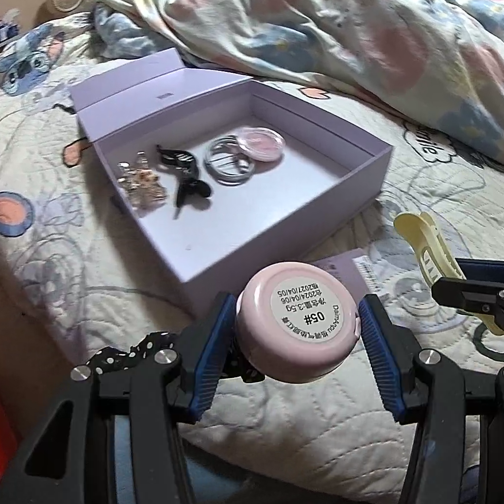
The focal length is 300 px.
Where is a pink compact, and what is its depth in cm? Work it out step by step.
Location: (260, 142)
Edge pixels: (236, 140), (284, 148)
Size in pixels = sqrt((284 - 236)^2 + (148 - 140)^2) = 49 px
Actual size: about 5.5 cm
Distance from the camera = focal length * actual size / size in pixels = 300 * 5.5 / 49 = 33.7 cm
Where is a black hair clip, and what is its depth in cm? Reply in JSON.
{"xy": [184, 176], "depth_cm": 27.5}
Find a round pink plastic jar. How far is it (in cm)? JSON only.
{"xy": [296, 326], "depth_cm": 10.2}
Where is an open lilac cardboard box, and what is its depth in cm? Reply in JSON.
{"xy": [296, 210], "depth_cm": 19.9}
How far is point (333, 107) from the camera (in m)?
0.447
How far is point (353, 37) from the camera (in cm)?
45.1
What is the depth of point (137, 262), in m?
0.216
